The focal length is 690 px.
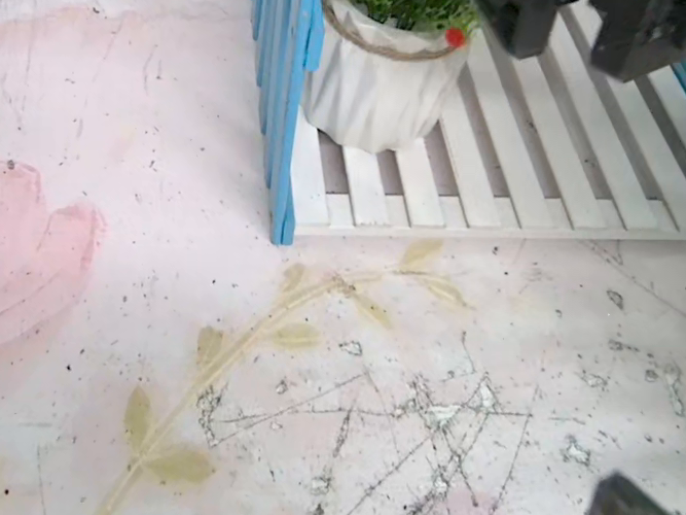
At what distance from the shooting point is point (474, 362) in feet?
1.211

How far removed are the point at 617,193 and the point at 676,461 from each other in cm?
13.2

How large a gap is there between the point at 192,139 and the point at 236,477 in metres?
0.177

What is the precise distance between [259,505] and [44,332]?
0.403 feet

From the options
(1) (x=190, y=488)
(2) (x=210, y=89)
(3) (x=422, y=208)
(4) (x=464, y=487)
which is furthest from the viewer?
(2) (x=210, y=89)

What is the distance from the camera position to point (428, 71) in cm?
34.5

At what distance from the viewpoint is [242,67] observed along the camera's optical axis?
431 mm

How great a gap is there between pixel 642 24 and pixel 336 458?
20.8 centimetres

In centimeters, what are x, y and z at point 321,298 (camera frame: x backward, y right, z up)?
(-36.5, -1.4, -1.7)

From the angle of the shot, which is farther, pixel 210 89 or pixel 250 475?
pixel 210 89

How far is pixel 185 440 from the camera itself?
31.7 cm

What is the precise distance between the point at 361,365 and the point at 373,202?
0.262 ft

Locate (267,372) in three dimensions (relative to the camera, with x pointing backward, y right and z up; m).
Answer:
(-0.340, -0.038, -0.048)

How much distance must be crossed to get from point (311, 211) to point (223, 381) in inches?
3.62

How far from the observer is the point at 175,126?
39.7cm

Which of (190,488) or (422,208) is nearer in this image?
(190,488)

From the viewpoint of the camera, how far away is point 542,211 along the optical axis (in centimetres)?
40.1

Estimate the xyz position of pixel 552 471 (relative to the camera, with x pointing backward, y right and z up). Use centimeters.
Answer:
(-35.2, 9.1, -8.7)

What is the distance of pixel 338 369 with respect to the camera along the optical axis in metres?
0.349

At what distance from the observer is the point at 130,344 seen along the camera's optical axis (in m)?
0.331

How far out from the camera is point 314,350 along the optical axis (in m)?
0.351

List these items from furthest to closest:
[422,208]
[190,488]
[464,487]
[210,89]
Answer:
1. [210,89]
2. [422,208]
3. [464,487]
4. [190,488]
